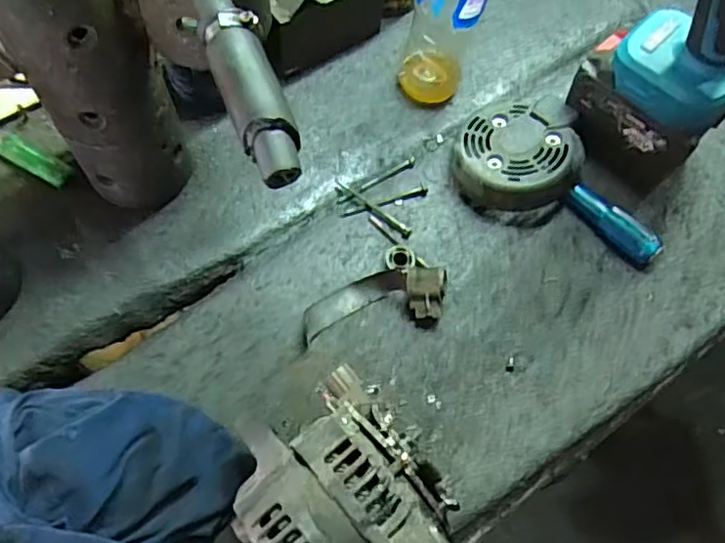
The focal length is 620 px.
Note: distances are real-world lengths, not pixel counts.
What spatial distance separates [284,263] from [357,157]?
0.126 m

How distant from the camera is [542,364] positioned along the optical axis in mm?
507

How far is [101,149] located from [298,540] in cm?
32.2

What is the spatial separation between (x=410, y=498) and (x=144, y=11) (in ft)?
1.140

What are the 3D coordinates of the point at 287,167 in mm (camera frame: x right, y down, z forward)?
(-36, -50, 298)

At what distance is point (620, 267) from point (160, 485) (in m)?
0.418

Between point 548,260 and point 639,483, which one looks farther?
point 639,483

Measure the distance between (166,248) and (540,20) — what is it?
0.458m

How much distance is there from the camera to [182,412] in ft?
1.543

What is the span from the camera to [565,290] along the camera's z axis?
1.758 feet

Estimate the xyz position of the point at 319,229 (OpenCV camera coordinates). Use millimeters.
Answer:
(-38, -38, 552)

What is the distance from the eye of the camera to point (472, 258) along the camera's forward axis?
54.6cm

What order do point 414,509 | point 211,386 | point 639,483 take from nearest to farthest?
point 414,509, point 211,386, point 639,483

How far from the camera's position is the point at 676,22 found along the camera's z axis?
486mm

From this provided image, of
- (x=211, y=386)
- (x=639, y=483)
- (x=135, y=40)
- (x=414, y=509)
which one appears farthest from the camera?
(x=639, y=483)

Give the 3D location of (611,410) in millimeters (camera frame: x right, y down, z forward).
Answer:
(198, 111, 492)

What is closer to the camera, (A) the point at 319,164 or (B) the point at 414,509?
(B) the point at 414,509

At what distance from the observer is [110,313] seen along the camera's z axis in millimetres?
513

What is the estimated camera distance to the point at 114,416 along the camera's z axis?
415 mm

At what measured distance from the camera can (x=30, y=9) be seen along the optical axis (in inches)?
14.12

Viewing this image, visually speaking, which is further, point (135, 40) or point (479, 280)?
point (479, 280)

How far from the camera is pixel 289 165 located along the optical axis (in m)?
0.299

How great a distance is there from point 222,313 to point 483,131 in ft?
0.931
